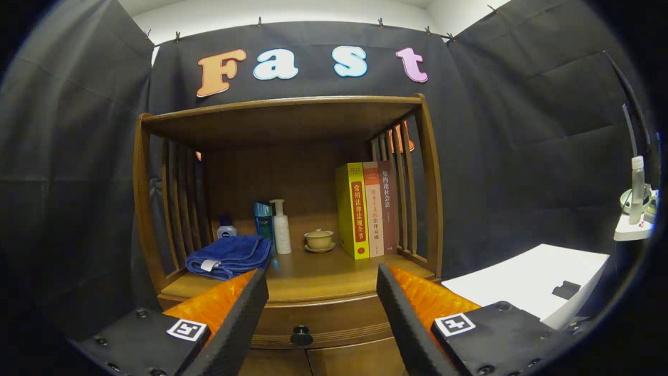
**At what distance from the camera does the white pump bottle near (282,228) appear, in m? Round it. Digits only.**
0.71

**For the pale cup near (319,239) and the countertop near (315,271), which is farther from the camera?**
pale cup

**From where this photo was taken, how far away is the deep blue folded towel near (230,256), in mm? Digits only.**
497

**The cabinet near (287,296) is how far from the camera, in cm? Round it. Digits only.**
40

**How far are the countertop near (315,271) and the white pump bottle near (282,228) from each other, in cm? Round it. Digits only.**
23

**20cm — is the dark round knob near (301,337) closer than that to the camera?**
Nope.

